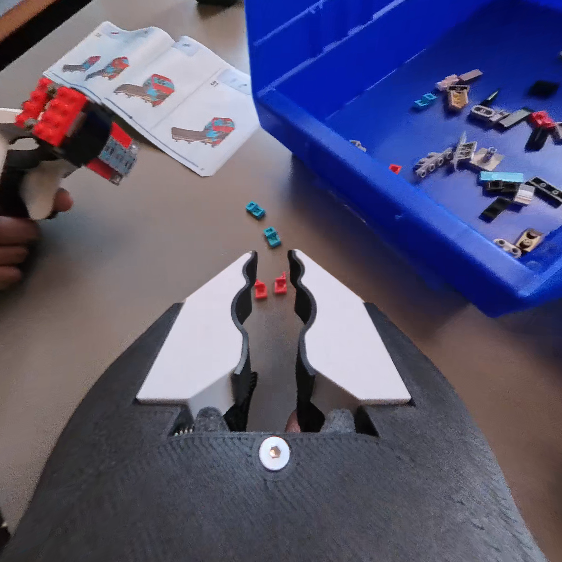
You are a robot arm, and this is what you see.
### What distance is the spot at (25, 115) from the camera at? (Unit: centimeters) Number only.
14.0

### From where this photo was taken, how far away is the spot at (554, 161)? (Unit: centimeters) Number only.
17.7

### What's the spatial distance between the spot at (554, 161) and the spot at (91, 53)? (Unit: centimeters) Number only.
55.9

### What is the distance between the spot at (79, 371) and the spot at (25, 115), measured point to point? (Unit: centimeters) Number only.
16.6

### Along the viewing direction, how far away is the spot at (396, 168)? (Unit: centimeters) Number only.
19.4

